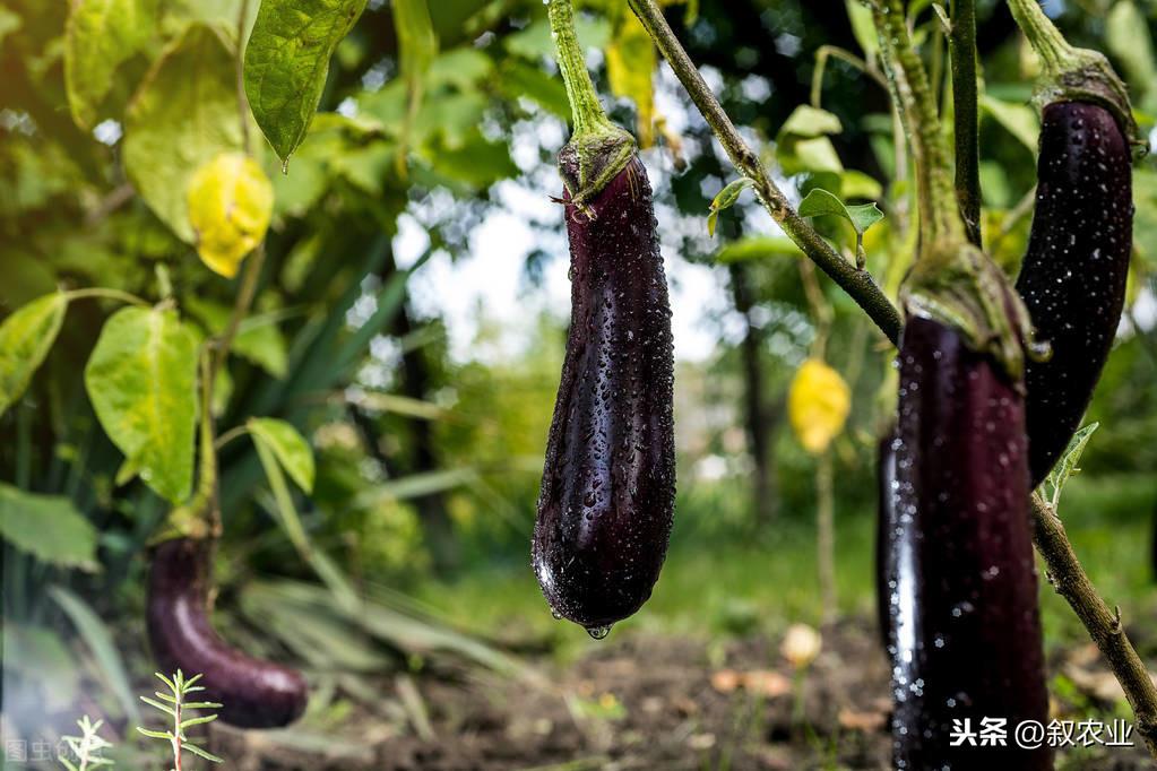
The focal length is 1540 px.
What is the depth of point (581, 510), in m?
0.582
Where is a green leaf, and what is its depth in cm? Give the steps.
Position in the image: (182, 122)
Opposite edges: (156, 213), (207, 26)
Size in pixels = sqrt((207 - 156)^2 + (213 - 26)^2) = 194 px
Real size: about 11.1 cm
Depth = focal length * real size / size in pixels = 1540 * 11.1 / 194 = 88.1 cm
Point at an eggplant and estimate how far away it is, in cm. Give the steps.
Position in the image: (611, 413)
Opposite edges: (597, 634), (636, 156)
Size in pixels = sqrt((636 - 597)^2 + (634 - 156)^2) = 480 px
Real size: about 18.4 cm
Depth = focal length * real size / size in pixels = 1540 * 18.4 / 480 = 59.0 cm
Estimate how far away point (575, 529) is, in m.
0.583
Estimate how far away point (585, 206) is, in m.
0.594
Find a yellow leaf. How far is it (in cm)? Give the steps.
Position in the image: (635, 71)
Opposite edges: (623, 13), (648, 146)
Size in pixels = sqrt((648 - 623)^2 + (146 - 13)^2) = 135 px
Real size: about 7.6 cm
Depth = focal length * real size / size in pixels = 1540 * 7.6 / 135 = 86.7 cm
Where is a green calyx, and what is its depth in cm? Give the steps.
Position in the image: (970, 302)
Opposite edges: (921, 254), (1025, 354)
Size in pixels = sqrt((1025 - 921)^2 + (354 - 254)^2) = 144 px
Real size: about 5.0 cm
Depth = focal length * real size / size in pixels = 1540 * 5.0 / 144 = 53.5 cm
